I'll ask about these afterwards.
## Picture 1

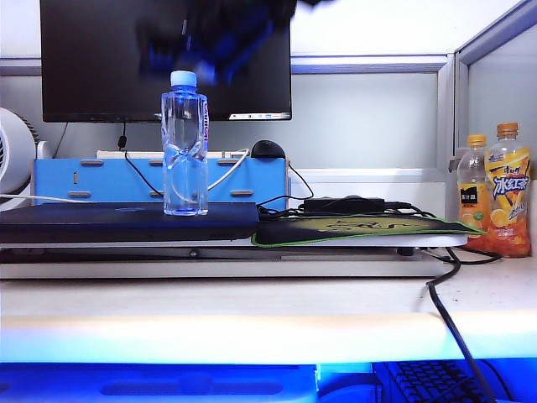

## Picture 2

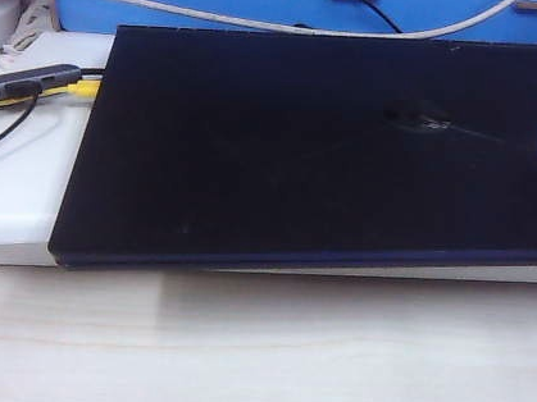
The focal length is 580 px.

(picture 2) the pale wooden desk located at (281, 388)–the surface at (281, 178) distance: 9.8 cm
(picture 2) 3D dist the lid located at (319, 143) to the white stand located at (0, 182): 16.4 cm
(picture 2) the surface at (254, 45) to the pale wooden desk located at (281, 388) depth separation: 15.3 cm
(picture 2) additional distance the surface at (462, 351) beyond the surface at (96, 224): 4.5 cm
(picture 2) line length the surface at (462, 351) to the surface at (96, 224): 18.5 cm
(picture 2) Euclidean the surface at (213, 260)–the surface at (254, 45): 22.9 cm
